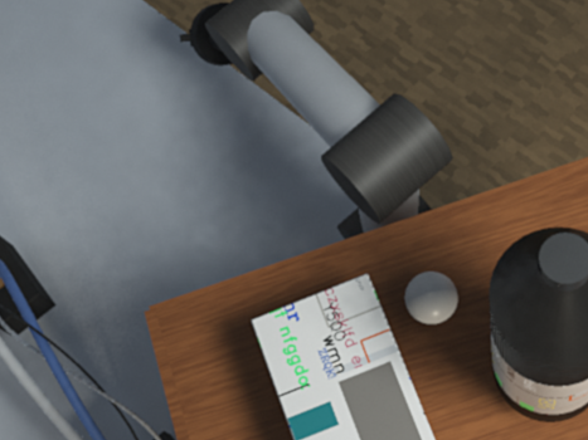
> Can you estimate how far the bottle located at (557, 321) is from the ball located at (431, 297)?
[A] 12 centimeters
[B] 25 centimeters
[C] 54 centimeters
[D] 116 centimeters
[B] 25 centimeters
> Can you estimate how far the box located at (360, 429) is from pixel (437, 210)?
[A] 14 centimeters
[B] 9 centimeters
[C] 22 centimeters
[C] 22 centimeters
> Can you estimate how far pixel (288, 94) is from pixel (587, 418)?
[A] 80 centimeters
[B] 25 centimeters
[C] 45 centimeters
[C] 45 centimeters
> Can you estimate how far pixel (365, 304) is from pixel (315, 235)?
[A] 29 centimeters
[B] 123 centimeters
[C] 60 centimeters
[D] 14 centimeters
[C] 60 centimeters
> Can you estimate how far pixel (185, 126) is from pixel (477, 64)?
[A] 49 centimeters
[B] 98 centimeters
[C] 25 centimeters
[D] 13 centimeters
[B] 98 centimeters
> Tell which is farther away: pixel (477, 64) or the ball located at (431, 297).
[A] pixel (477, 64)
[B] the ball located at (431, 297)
[A] pixel (477, 64)
